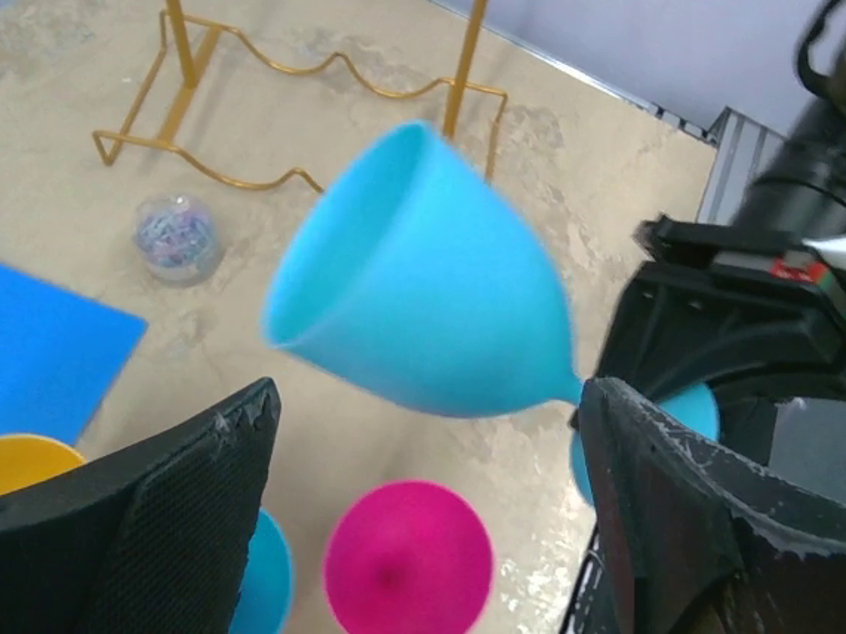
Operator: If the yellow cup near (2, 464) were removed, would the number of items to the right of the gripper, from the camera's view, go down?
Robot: no
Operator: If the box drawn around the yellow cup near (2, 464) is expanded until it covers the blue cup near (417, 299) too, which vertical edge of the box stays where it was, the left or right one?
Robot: left
